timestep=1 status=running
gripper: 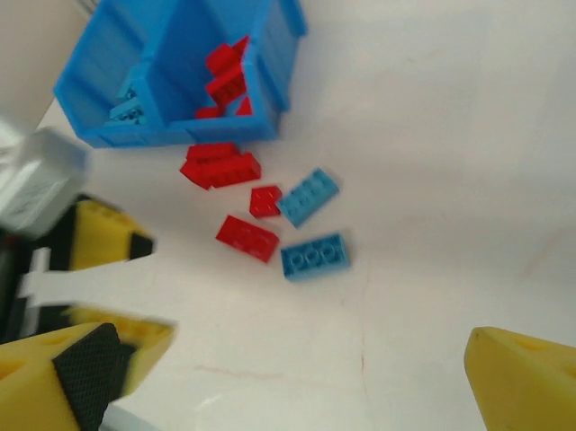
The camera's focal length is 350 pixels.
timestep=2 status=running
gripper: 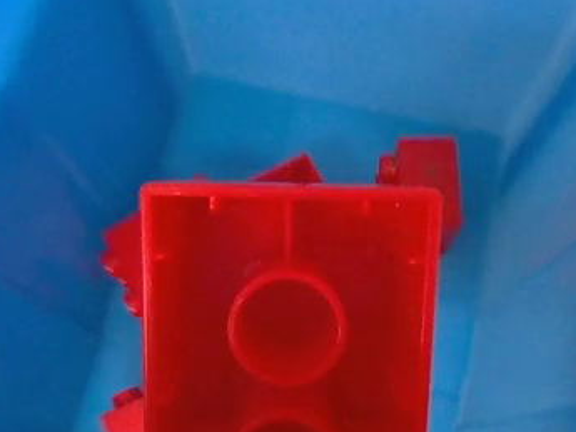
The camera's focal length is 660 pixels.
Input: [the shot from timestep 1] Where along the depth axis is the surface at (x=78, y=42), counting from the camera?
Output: 500 mm
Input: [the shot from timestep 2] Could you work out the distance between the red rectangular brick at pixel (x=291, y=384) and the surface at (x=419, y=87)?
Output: 178 mm
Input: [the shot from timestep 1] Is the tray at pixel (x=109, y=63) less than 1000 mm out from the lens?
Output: yes
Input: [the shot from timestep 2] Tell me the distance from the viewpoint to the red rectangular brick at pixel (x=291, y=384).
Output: 66 mm
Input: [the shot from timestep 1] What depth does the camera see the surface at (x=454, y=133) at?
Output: 372 mm
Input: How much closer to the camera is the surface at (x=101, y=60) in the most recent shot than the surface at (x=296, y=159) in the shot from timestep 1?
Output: 242 mm
